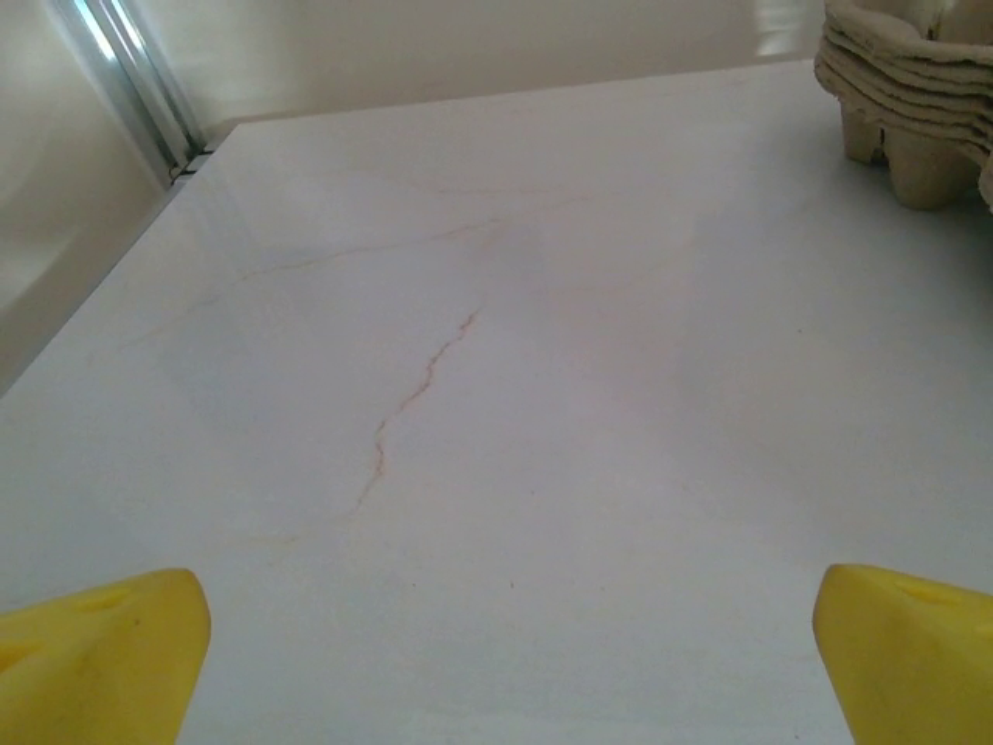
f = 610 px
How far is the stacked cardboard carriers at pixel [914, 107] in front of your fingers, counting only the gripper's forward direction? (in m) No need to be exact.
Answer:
0.17 m.
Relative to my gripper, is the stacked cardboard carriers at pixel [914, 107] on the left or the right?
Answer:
Right.
